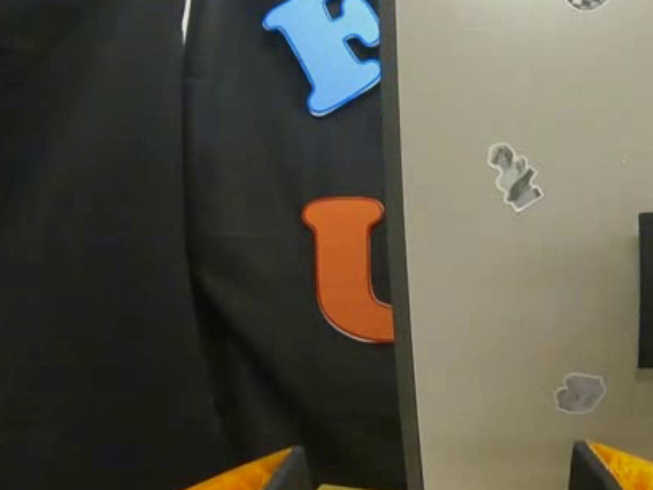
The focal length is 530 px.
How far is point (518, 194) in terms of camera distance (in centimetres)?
41.0

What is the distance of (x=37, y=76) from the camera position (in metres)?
0.753

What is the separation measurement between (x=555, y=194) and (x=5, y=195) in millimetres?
792

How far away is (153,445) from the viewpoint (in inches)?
36.22

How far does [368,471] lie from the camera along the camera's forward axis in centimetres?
100.5

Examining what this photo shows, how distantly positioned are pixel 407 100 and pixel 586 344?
294 millimetres

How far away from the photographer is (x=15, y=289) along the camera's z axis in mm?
732

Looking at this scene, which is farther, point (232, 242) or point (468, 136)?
point (232, 242)

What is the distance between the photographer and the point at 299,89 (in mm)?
979

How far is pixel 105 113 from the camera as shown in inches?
34.98

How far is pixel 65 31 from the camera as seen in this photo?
2.579 feet

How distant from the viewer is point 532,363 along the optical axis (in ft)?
1.384

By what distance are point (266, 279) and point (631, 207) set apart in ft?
2.490

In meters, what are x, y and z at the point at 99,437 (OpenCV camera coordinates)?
(-0.434, 0.389, 0.821)

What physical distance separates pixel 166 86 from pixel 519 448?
987 mm

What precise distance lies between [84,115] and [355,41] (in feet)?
1.775

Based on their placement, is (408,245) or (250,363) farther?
(250,363)

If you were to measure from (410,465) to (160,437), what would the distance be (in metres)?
0.644

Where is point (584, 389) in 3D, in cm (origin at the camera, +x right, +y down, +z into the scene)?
(22.7, 15.3, 40.8)

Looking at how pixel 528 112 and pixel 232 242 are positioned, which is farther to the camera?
pixel 232 242

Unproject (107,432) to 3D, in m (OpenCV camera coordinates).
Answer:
(-0.423, 0.383, 0.838)
